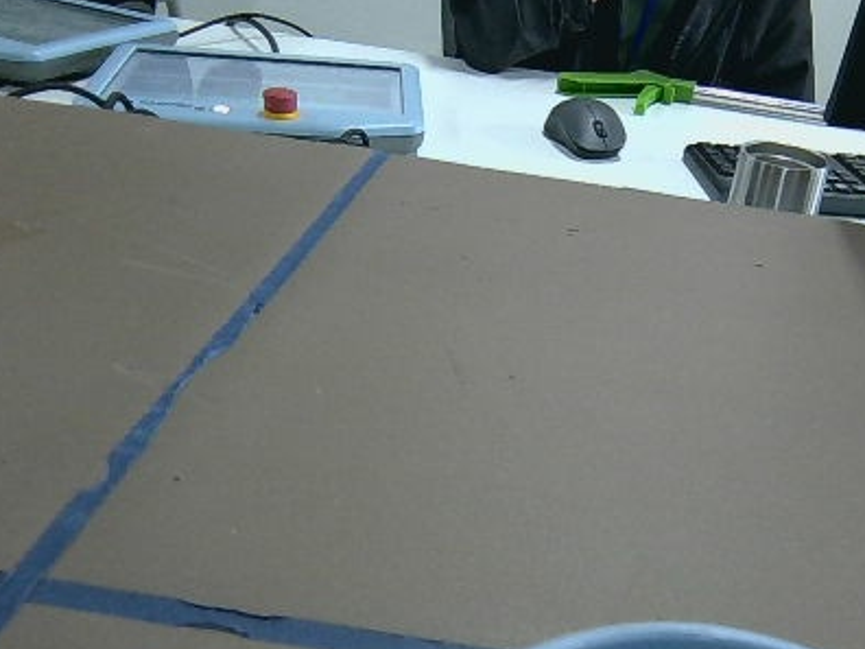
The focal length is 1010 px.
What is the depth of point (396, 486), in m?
0.34
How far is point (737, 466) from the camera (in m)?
0.37
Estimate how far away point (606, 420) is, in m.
0.39
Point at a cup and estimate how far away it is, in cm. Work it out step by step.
Location: (778, 178)
Opposite edges: (735, 170), (821, 187)
Apparent size = sqrt((821 - 735)^2 + (187 - 170)^2) = 88 px
Physical size: about 5.4 cm
Distance = focal length * physical size / apparent size = 1010 * 5.4 / 88 = 62.0 cm
